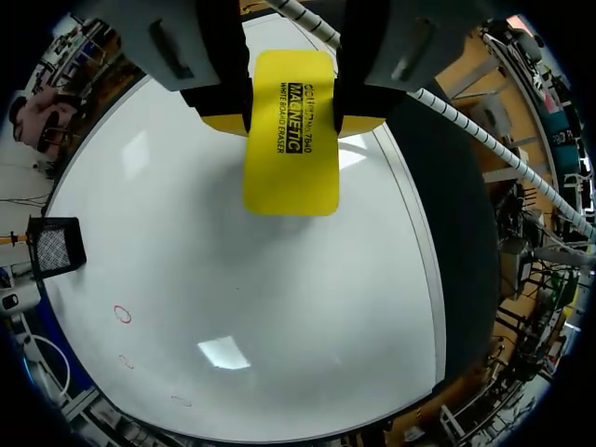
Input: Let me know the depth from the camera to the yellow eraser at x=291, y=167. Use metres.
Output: Roughly 0.090 m.
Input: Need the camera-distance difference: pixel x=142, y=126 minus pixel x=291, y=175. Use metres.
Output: By about 0.060 m.
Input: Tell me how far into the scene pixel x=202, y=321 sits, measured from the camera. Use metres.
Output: Its depth is about 0.155 m.
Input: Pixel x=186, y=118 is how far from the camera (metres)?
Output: 0.150 m.
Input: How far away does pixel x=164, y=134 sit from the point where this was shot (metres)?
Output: 0.151 m from the camera.
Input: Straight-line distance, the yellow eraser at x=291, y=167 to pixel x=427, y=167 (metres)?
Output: About 0.142 m, straight-line.
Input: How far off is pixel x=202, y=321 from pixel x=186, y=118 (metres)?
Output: I'd say 0.195 m.
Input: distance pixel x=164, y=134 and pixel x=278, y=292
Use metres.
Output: Looks like 0.185 m.
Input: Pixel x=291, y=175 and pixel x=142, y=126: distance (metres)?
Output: About 0.193 m, straight-line.
